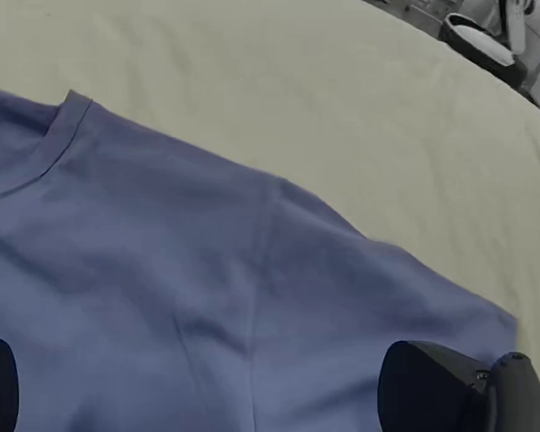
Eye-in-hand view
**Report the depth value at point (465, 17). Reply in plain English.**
Point (465, 17) has a depth from the camera of 215.2 cm.

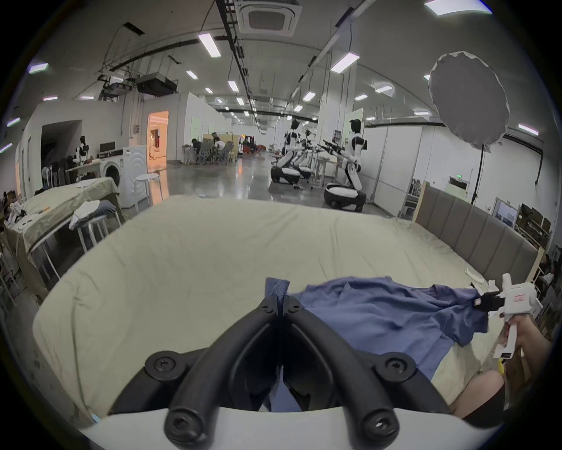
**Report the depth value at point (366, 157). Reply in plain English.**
Point (366, 157) has a depth from the camera of 364.8 cm.

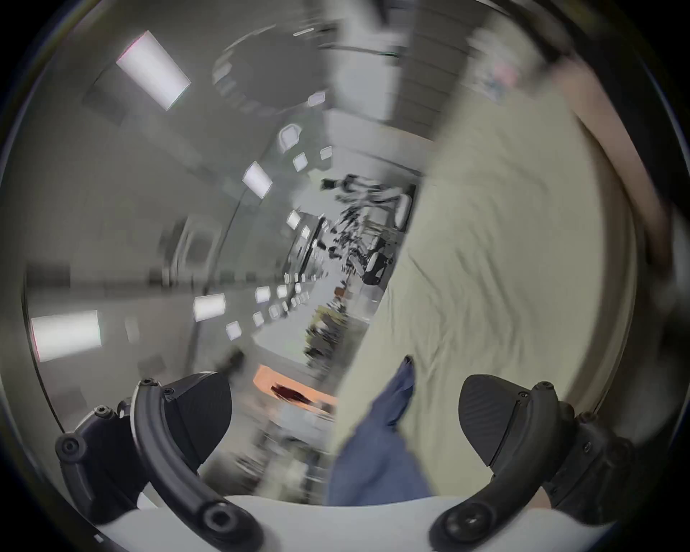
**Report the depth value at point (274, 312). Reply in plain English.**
Point (274, 312) has a depth from the camera of 887.5 cm.

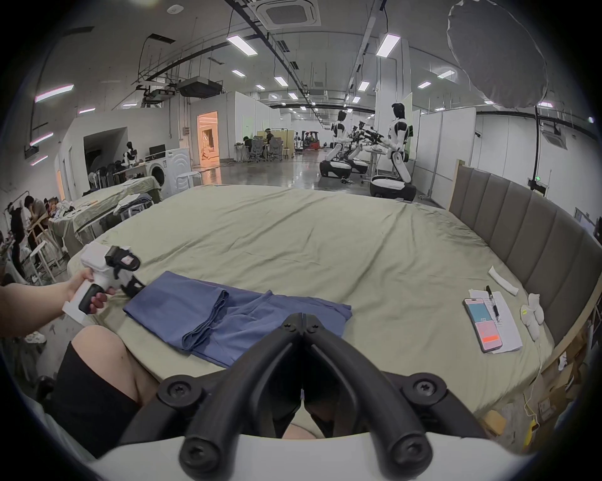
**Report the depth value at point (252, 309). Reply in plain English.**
Point (252, 309) has a depth from the camera of 32.1 cm.

